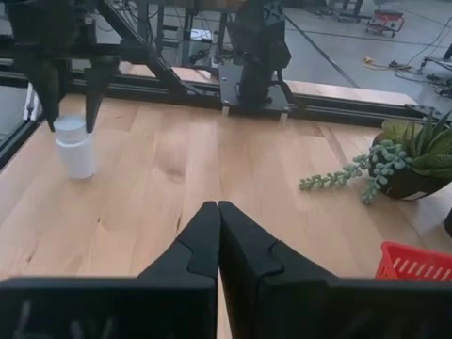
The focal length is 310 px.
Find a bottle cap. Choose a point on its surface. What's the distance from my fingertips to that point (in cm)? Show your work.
Where the fingertips would meet: at (217, 221), depth ≈ 10.9 cm
Bottle cap: at (70, 123), depth ≈ 33.1 cm
Forward = object depth − fingertip depth = 33.1 − 10.9 = 22.2 cm
Right of the fingertips ≈ -13.8 cm
Down from the fingertips ≈ -6.7 cm
Distance = √(forward² + right² + down²) = √(22.2² + (-13.8)² + (-6.7)²) = 27.0 cm
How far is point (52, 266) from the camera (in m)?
0.287
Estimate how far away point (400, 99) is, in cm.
70.4
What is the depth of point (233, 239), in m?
0.080
